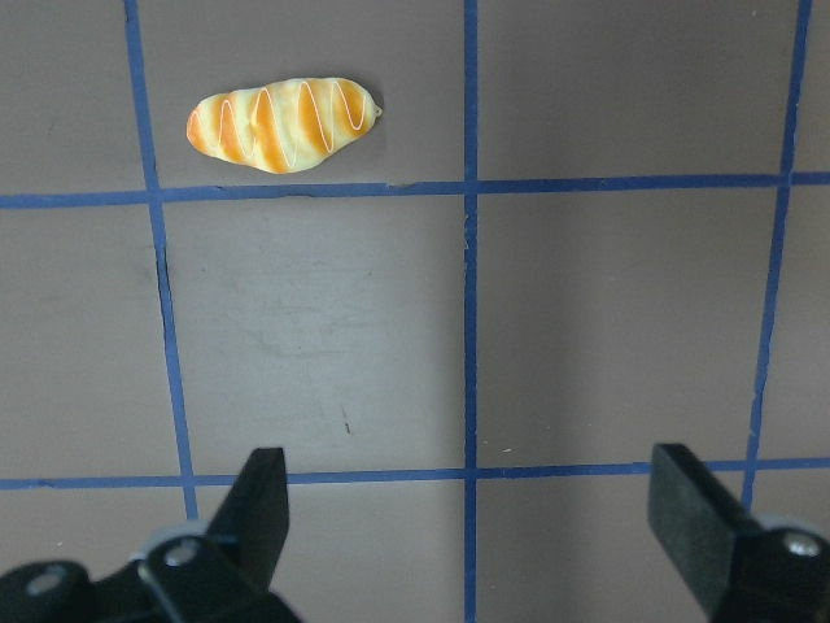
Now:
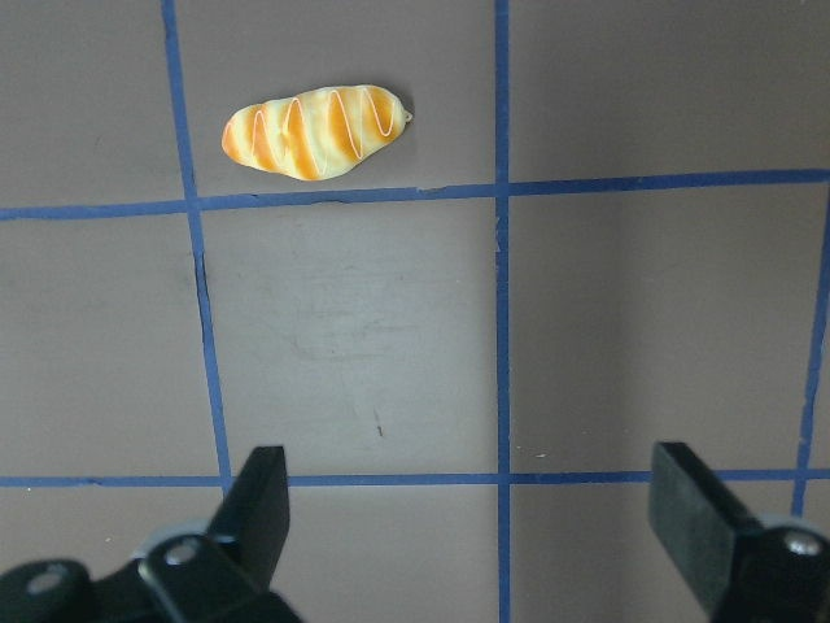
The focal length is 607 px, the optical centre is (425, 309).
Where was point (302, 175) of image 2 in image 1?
[271, 168]
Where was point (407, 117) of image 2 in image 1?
[377, 112]
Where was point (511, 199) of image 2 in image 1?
[480, 197]
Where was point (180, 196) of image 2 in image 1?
[141, 187]
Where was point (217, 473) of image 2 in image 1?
[178, 472]
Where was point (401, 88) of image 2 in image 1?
[371, 83]
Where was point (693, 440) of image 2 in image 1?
[651, 433]
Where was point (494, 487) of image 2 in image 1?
[461, 482]
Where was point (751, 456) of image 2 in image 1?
[705, 447]
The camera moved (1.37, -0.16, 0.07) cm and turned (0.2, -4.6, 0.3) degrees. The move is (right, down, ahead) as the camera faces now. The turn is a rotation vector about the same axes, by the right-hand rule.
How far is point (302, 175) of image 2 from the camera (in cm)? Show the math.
Match in image 1: (271, 168)
Lens distortion: small
With the camera's turn undone = (271, 168) rotated by (-0.2, 4.6, -0.3) degrees = (321, 173)
Shift in x = 321 - 302 = 19 px
Pixels from centre = 321 - 425 = -104 px
Depth = (focal length * move right - pixels from centre * move ahead) / shift = (607 * 1.37 - (-104) * 0.07) / 19 = (831.59 - (-7.28)) / 19 = 838.87 / 19 = 44.2 cm
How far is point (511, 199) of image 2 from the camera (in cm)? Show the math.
Match in image 1: (480, 197)
Lens distortion: small
With the camera's turn undone = (480, 197) rotated by (-0.2, 4.6, -0.3) degrees = (529, 198)
Shift in x = 529 - 511 = 18 px
Pixels from centre = 529 - 425 = 104 px
Depth = (focal length * move right - pixels from centre * move ahead) / shift = (607 * 1.37 - 104 * 0.07) / 18 = (831.59 - 7.28) / 18 = 824.31 / 18 = 45.8 cm
